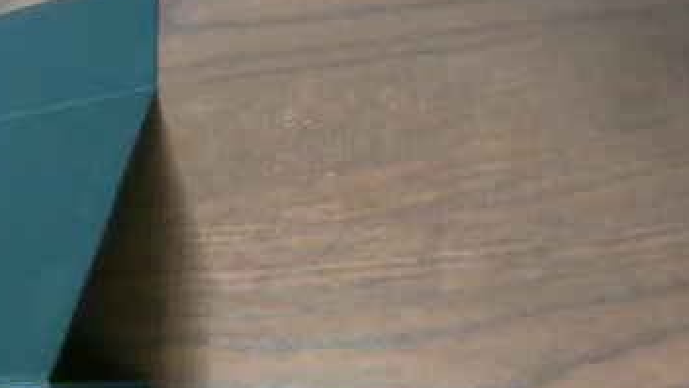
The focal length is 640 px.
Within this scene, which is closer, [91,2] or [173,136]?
[173,136]

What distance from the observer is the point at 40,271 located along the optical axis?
297 millimetres

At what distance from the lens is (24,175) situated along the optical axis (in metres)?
0.352

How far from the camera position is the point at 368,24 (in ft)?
1.128

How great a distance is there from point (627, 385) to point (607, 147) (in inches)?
4.13

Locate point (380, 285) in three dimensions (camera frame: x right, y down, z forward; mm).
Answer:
(17, 45, 309)

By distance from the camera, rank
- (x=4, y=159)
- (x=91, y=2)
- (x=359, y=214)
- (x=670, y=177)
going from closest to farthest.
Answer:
1. (x=670, y=177)
2. (x=359, y=214)
3. (x=4, y=159)
4. (x=91, y=2)

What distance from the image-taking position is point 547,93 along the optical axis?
309 mm

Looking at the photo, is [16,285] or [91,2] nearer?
[16,285]

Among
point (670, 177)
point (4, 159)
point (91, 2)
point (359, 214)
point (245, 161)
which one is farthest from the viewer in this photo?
point (91, 2)

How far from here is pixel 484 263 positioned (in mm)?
298

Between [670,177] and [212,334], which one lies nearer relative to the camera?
[670,177]

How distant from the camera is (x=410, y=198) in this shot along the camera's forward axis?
0.315m

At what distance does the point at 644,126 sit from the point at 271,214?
0.183 m

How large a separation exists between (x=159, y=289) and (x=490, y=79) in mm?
205

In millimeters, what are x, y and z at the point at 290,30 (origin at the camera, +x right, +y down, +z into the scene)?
(-30, -90, 356)

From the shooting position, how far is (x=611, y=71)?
0.303m

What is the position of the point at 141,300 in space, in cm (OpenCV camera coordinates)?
(-11.2, 5.9, 34.2)

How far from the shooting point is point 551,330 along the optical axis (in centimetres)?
28.3

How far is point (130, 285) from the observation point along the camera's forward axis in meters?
0.346

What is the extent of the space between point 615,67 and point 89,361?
310 millimetres

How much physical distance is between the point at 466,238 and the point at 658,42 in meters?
0.125

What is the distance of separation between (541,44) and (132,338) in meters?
0.260
